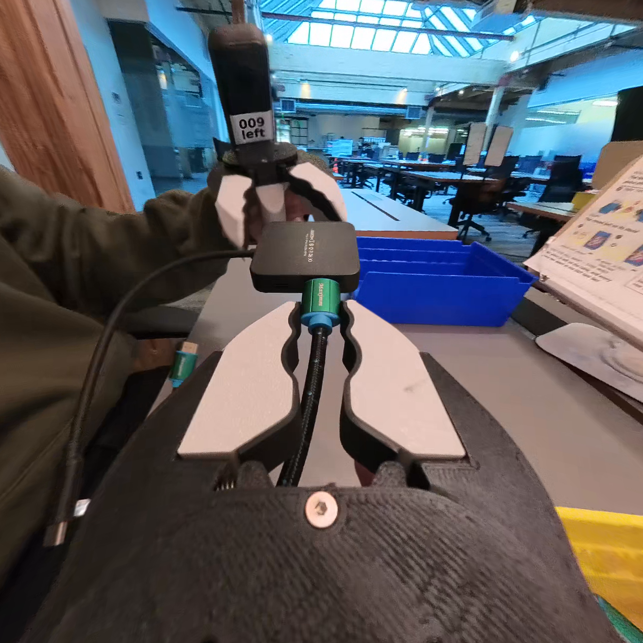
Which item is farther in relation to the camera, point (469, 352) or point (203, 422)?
point (469, 352)

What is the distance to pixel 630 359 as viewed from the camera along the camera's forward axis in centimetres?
41.3

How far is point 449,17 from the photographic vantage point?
16.125 ft

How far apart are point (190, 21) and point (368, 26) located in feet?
10.651

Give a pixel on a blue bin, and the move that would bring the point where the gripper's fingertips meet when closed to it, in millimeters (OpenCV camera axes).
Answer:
(435, 295), offset (191, -35, 308)

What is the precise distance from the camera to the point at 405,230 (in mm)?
913

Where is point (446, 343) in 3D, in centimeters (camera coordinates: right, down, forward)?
(20.8, 3.7, 44.8)

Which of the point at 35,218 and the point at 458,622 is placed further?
the point at 35,218

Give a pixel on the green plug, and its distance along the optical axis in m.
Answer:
(319, 297), 0.133 m

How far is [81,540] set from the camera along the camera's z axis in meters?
0.049

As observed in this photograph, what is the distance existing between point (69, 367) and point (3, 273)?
10.4 centimetres

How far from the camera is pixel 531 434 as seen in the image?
1.003ft

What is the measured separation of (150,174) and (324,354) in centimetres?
625.8

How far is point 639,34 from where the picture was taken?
438.5cm

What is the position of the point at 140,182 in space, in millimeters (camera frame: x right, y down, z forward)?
(-3017, -2319, 4496)

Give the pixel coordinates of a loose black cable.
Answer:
[115, 313]

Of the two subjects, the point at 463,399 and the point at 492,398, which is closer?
the point at 463,399

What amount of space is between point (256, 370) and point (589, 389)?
0.487 metres

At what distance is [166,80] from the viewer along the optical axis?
447.7 cm

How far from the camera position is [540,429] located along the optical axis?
0.311m
